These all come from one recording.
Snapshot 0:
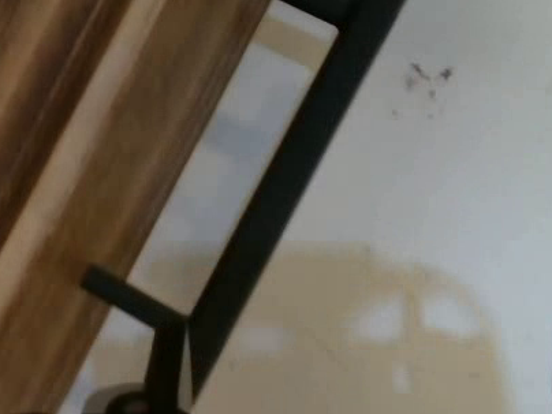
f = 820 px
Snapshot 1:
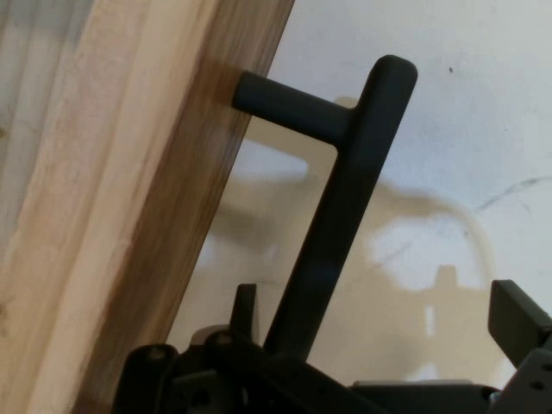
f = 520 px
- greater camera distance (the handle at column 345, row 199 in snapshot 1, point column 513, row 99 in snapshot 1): Point column 513, row 99 in snapshot 1.
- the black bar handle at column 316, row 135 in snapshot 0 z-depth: 275 mm.
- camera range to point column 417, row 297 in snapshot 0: 340 mm.
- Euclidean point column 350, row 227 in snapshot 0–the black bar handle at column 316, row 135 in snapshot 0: 79 mm.
